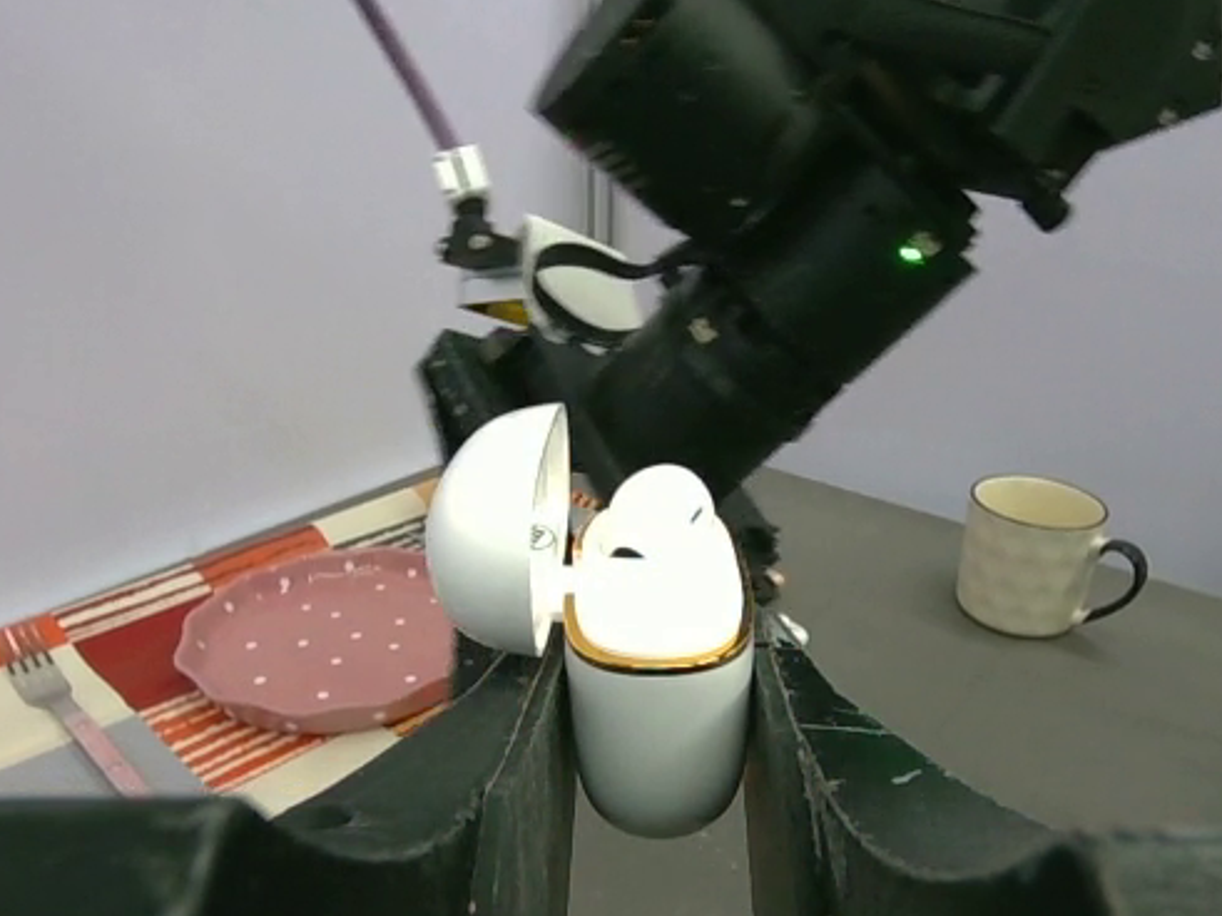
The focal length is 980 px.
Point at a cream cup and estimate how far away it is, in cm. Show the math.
Position in the image: (1041, 553)
Edges: (1042, 638), (1064, 482)
Size in pixels = sqrt((1064 - 1042)^2 + (638 - 482)^2) = 158 px
Real size ≈ 11.1 cm
Distance from the camera = focal length * real size / size in pixels = 980 * 11.1 / 158 = 68.8 cm
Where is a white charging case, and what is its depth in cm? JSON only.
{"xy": [658, 720], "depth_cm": 10.6}
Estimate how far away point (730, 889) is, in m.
0.45
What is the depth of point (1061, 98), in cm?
22.7
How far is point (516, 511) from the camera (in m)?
0.11
